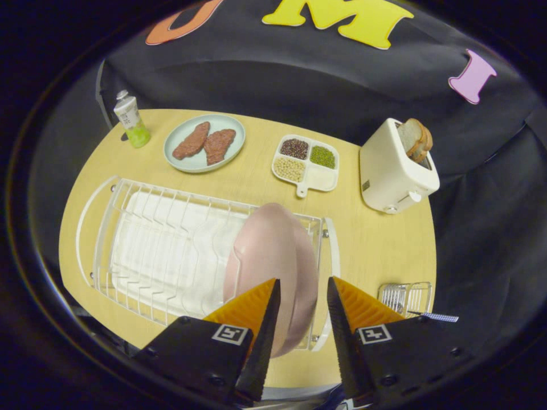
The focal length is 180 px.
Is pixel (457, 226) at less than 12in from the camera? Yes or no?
no
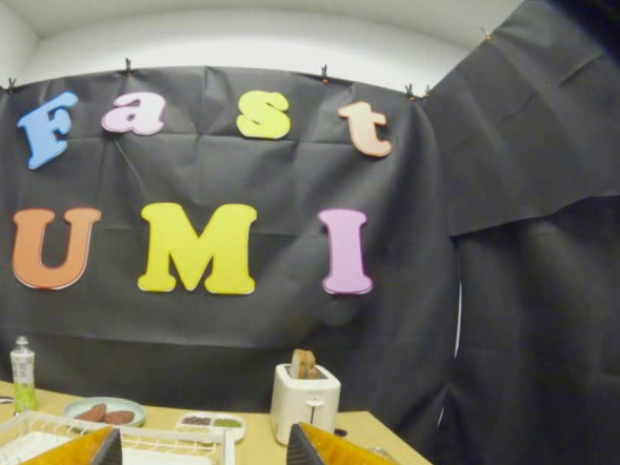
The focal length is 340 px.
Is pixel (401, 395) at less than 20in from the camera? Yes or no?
no
